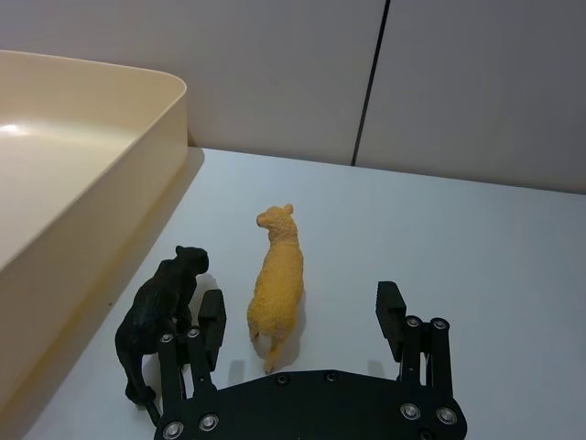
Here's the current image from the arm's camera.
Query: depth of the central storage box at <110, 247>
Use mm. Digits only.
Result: 242
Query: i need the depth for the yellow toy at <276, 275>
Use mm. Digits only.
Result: 207
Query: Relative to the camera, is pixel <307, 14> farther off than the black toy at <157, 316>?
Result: Yes
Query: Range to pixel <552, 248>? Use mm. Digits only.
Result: 319
